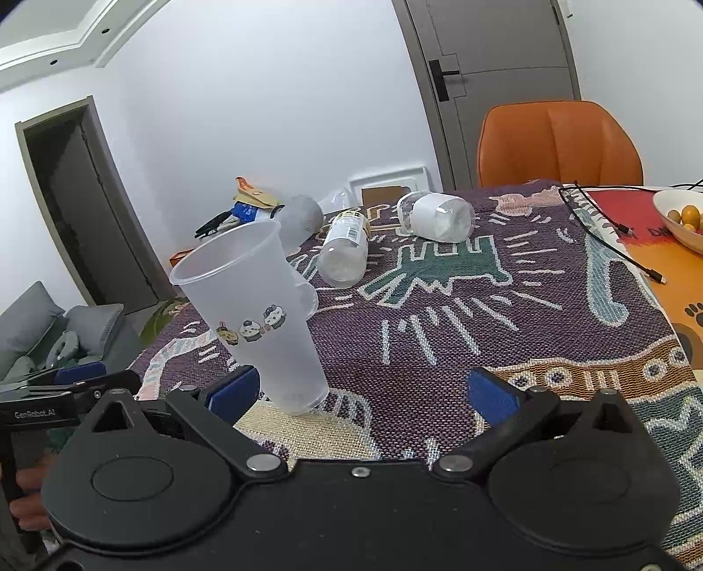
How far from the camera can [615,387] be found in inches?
6.81

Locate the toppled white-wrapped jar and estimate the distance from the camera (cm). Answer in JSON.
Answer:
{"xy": [439, 217], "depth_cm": 40.3}

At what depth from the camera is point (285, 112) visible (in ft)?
5.54

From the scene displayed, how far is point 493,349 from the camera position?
0.829ft

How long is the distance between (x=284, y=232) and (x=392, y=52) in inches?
56.05

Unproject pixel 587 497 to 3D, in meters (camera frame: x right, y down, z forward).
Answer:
(0.039, 0.035, 0.038)

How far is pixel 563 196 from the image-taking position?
434 millimetres

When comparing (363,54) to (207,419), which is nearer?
(207,419)

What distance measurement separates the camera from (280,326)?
0.21m

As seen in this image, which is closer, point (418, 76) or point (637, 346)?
point (637, 346)

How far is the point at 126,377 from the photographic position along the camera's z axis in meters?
0.19

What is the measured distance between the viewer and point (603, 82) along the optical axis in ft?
2.60

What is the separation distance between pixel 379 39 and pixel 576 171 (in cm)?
129.0

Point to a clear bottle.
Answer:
(345, 245)

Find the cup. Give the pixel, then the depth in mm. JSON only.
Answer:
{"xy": [255, 320], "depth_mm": 194}

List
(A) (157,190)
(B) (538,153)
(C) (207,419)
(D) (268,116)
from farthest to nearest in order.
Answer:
(A) (157,190), (D) (268,116), (B) (538,153), (C) (207,419)

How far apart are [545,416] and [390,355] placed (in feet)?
0.70

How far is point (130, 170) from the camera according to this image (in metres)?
2.04

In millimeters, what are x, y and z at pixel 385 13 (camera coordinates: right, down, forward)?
(131, -1446, 1214)

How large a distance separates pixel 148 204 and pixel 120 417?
9.208ft
